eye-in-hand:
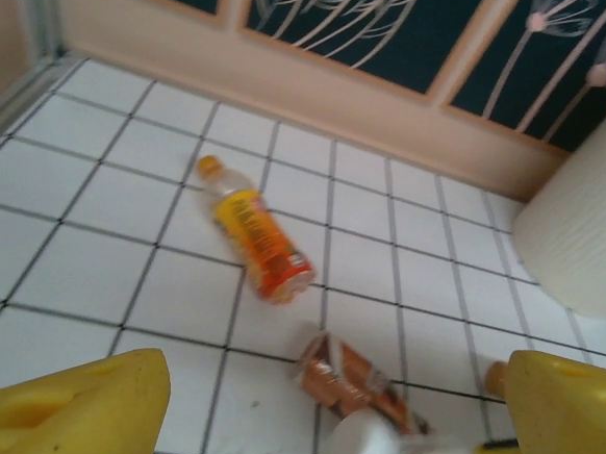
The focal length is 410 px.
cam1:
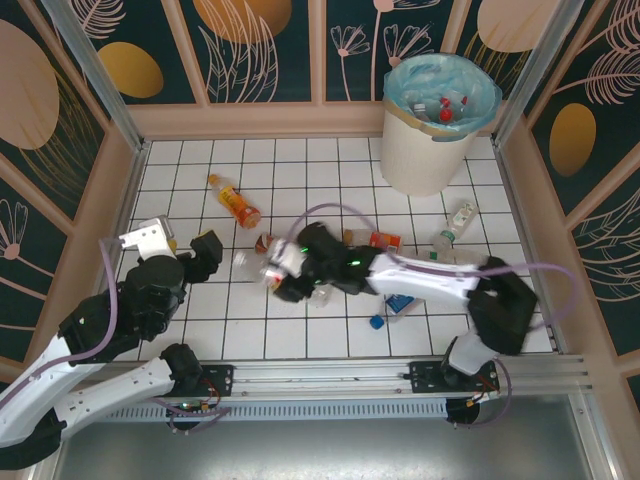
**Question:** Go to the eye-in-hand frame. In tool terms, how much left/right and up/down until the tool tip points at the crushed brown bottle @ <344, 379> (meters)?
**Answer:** 0.009 m to the right, 0.221 m down

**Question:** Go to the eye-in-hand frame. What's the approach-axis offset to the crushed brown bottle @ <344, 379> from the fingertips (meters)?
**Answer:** around 0.199 m

